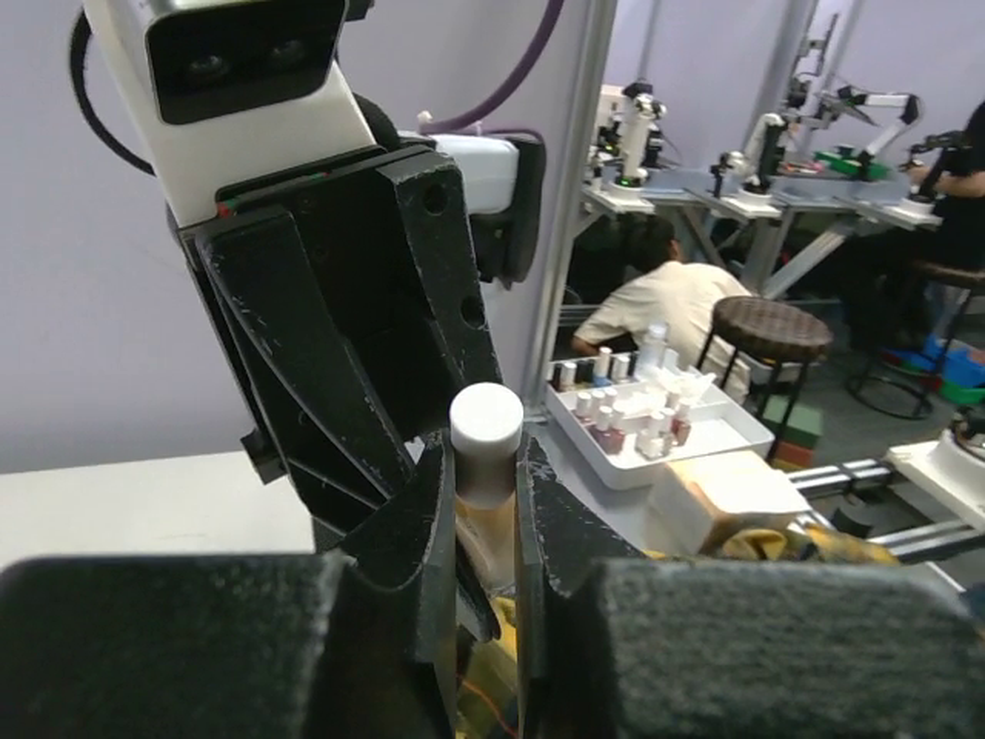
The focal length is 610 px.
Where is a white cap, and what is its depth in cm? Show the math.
Location: (487, 408)
Opposite edges: (450, 421), (522, 421)
Span in pixels = 522 - 450 = 72 px
Actual span: about 1.6 cm
Depth = focal length * actual span / span in pixels = 610 * 1.6 / 72 = 13.6 cm
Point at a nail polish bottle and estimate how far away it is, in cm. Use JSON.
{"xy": [570, 368], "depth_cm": 83.5}
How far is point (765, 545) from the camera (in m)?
0.56
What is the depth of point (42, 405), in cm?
69.4
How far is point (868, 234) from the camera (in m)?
2.25
